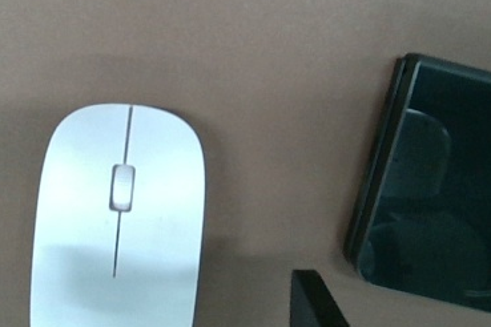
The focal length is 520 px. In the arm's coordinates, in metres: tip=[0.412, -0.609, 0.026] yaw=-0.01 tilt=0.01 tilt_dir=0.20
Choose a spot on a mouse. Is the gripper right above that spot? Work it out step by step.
Mouse: pixel (121, 192)
Spot straight below the gripper: (140, 287)
Error right in the picture: about -0.005 m
Error up in the picture: about 0.033 m
Picture right, in the arm's axes = (cos(yaw), sin(yaw)) = (cos(-0.01), sin(-0.01)) = (1.000, -0.010)
Picture up, in the arm's axes = (-sin(yaw), cos(yaw)) = (0.010, 1.000)
Move = error right * picture right + error up * picture up = -0.005 * (1.000, -0.010) + 0.033 * (0.010, 1.000) = (-0.005, 0.033) m
Goal = tip + move = (0.412, -0.609) + (-0.005, 0.033) = (0.407, -0.576) m
Distance to move = sqrt((-0.005)^2 + 0.033^2) = 0.033 m
Lined up (within 0.02 m)? 0.033 >= 0.02, so no
